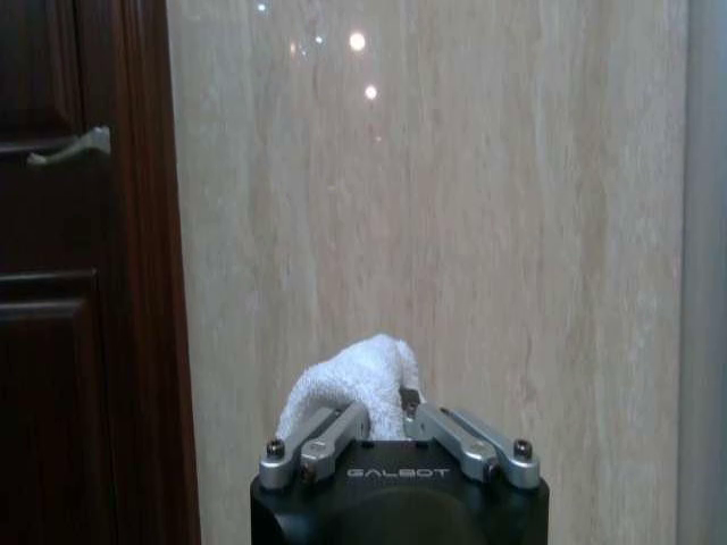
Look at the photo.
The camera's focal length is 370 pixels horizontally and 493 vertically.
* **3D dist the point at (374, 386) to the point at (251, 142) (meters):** 0.28
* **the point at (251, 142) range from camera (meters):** 0.38
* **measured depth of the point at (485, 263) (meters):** 0.36
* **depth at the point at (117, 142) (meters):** 0.39
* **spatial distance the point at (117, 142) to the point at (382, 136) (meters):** 0.28
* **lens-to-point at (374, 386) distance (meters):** 0.17
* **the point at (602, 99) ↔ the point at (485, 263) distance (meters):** 0.16
